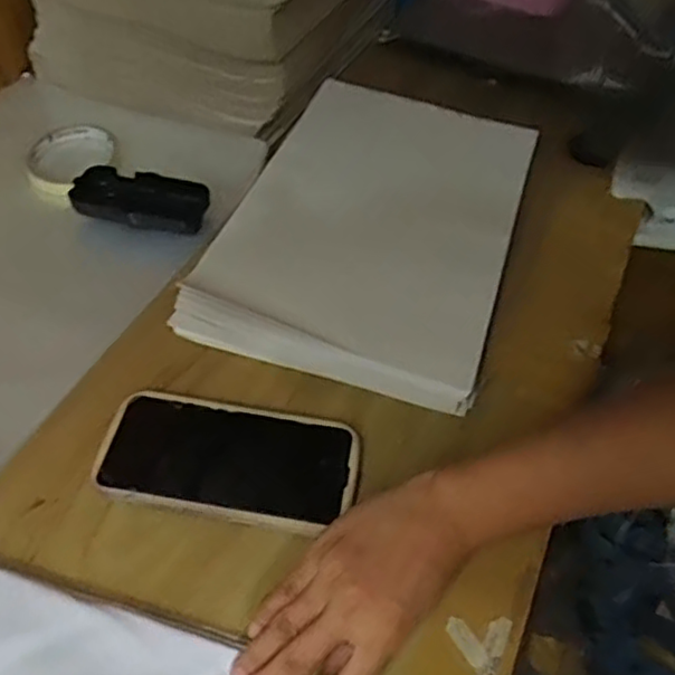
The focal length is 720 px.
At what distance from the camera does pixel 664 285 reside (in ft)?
3.206

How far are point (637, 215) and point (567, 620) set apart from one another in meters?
0.382

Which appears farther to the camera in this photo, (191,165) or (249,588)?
(191,165)

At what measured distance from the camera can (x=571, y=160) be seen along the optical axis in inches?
27.01

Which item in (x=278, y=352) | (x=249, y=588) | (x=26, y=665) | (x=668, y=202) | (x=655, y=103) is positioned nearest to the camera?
(x=26, y=665)

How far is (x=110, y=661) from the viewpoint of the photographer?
1.213 feet

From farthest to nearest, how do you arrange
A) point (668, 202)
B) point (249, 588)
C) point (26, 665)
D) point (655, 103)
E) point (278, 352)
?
point (668, 202), point (655, 103), point (278, 352), point (249, 588), point (26, 665)

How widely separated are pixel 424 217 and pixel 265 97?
0.613ft

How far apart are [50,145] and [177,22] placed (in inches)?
6.25

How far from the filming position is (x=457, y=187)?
24.74 inches

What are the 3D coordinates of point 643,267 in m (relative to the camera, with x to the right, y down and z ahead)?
(0.403, -0.092, 0.950)

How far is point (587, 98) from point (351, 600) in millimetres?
541

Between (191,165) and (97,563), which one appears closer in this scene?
(97,563)

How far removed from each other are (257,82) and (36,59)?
0.246 m

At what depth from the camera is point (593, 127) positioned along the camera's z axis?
716 mm

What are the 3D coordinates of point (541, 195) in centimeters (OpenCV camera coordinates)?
(18.0, -12.6, 63.6)

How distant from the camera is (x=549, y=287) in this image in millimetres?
587

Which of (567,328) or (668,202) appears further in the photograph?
(668,202)

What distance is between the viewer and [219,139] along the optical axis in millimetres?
661

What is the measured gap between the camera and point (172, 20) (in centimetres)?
64.4

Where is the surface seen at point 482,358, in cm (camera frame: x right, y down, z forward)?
(10.6, 1.5, 52.9)

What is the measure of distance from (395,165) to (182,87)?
0.712 feet

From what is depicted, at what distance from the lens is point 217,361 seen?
520 millimetres
